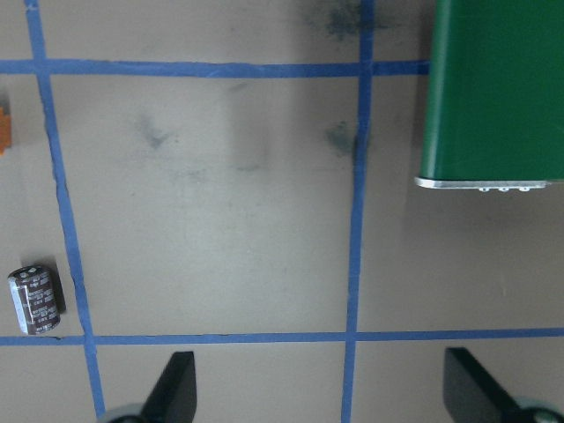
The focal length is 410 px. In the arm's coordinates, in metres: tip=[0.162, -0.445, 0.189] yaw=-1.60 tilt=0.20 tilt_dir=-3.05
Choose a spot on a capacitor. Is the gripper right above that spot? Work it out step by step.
Capacitor: pixel (30, 282)
Spot straight below the gripper: (293, 213)
Gap right in the image ~ -0.212 m
Gap up in the image ~ -0.046 m
Image right, in the arm's axes = (cos(yaw), sin(yaw)) = (cos(-1.60), sin(-1.60)) = (-0.029, -1.000)
Image up, in the arm's axes = (-sin(yaw), cos(yaw)) = (1.000, -0.029)
Move = gap right * image right + gap up * image up = -0.212 * (-0.029, -1.000) + (-0.046) * (1.000, -0.029) = (-0.040, 0.213) m
New position = tip + move = (0.162, -0.445) + (-0.040, 0.213) = (0.122, -0.232) m
Length of the move = sqrt((-0.040)**2 + 0.213**2) = 0.217 m
Lined up (within 0.02 m)? 0.217 >= 0.02, so no
